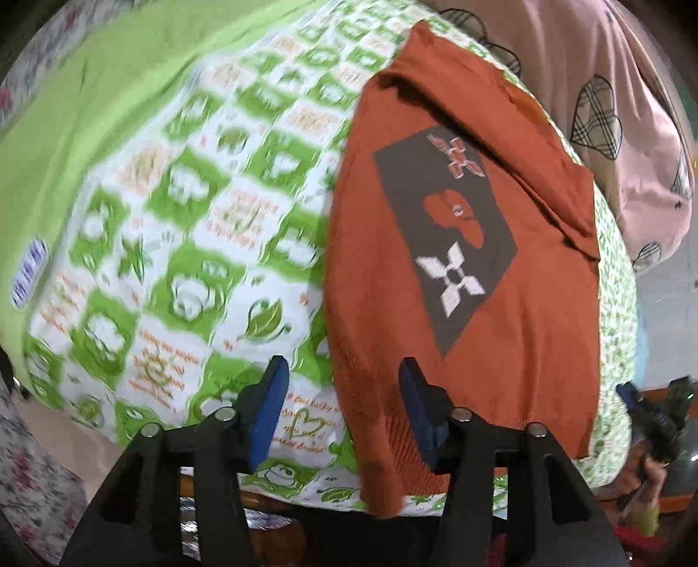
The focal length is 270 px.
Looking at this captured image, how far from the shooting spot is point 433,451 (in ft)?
0.228

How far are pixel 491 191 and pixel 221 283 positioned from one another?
275mm

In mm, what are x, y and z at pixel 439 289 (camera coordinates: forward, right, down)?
(191, 70, -3)

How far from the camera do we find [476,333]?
0.200 metres

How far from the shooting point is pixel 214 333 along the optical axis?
0.128 meters

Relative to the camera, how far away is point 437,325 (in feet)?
0.605

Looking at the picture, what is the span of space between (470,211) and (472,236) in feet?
0.086

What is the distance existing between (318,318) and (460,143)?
0.784 ft

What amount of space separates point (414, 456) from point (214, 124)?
0.262m

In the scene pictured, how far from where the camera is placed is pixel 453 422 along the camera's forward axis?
73mm

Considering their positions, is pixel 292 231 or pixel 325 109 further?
pixel 325 109

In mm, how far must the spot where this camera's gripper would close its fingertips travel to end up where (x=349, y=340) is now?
21

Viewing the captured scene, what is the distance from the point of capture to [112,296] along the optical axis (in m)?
0.107

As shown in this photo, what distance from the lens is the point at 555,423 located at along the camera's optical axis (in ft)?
0.763

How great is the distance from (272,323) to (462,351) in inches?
5.57

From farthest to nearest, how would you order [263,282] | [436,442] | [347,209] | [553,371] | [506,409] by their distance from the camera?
[553,371] > [506,409] > [347,209] > [263,282] > [436,442]

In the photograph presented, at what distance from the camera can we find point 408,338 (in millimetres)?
171

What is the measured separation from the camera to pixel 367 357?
153 mm

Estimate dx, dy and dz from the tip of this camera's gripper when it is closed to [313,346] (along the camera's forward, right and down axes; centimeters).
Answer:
(1.8, -1.6, -0.5)

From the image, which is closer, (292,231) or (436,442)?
(436,442)

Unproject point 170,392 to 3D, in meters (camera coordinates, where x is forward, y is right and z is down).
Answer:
(0.113, -0.090, 0.052)

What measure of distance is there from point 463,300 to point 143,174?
0.808 feet

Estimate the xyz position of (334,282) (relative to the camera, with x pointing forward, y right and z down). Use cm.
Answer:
(15.4, -0.5, -0.6)

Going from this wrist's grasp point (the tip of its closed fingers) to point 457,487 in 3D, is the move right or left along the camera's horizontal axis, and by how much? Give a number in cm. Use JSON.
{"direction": "right", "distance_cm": 2.8}

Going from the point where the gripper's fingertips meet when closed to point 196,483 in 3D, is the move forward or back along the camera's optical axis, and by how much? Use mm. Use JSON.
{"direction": "back", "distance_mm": 83}

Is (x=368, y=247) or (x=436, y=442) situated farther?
(x=368, y=247)

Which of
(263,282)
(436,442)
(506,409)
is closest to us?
(436,442)
